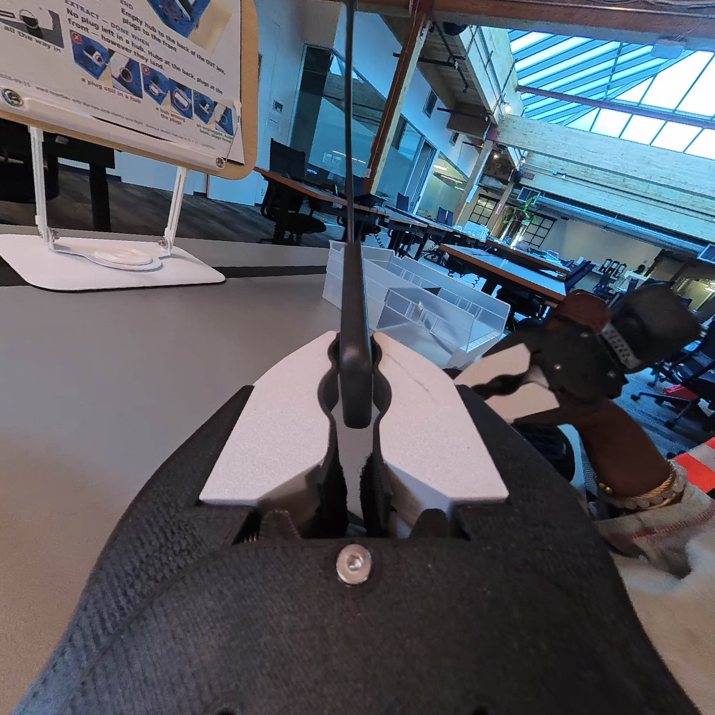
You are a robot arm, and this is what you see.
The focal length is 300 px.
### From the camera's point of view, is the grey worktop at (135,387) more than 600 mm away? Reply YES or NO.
NO

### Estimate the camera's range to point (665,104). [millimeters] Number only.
4495

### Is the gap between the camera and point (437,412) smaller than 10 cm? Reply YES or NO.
YES

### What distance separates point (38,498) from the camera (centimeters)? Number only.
15.9

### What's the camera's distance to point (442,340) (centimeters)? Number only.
43.1

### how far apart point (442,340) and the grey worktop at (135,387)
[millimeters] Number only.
359

